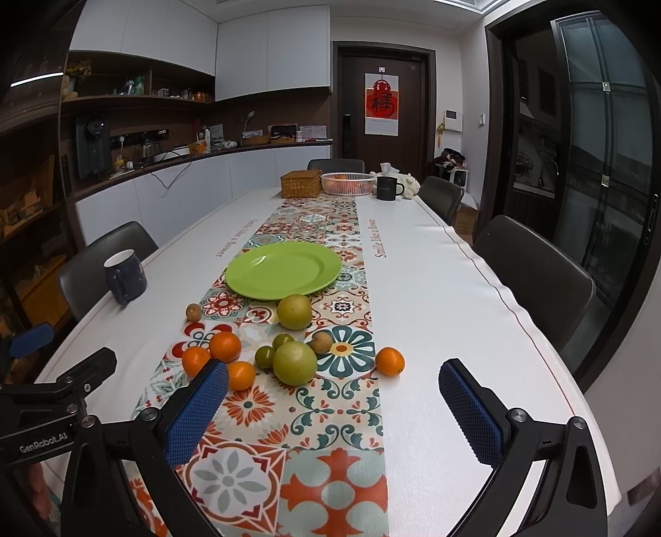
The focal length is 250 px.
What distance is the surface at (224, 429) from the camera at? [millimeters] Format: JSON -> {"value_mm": 215}
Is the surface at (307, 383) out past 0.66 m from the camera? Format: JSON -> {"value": false}
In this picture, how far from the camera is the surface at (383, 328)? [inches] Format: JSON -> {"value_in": 13.9}
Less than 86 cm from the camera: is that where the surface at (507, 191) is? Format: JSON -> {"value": false}
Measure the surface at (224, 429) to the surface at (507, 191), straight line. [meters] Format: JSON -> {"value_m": 2.206}
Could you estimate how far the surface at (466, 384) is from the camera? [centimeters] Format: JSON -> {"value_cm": 8.4}
